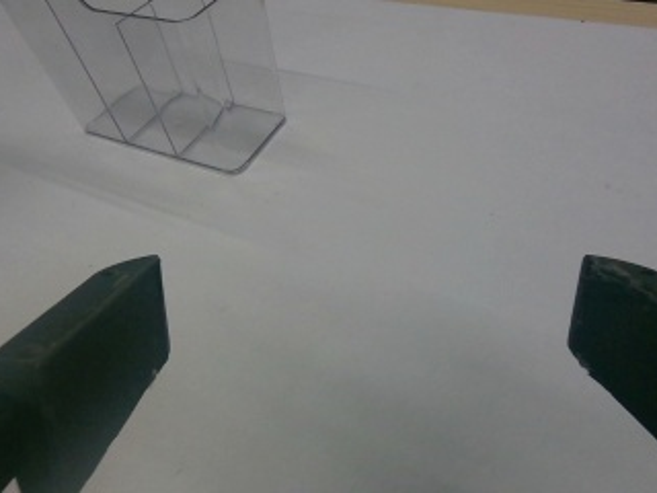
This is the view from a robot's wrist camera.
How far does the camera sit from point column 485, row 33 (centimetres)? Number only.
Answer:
31.9
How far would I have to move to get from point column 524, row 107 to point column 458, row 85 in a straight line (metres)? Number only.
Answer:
0.044
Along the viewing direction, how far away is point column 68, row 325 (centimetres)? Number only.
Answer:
6.4
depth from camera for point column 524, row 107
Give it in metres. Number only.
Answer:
0.262
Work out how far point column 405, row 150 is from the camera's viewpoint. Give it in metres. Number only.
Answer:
0.248
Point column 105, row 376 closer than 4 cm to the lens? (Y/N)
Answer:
N
